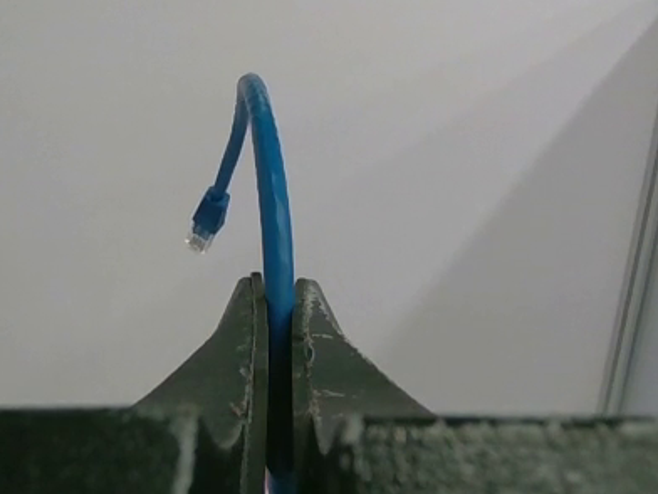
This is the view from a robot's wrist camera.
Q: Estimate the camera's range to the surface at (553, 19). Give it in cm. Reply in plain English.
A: Somewhere near 85.4 centimetres.
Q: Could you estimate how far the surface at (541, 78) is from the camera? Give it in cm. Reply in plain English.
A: The depth is 87.3 centimetres.
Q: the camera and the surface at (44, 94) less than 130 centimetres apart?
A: Yep
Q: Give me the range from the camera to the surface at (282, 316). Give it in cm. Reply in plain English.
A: Maybe 12.0 centimetres.
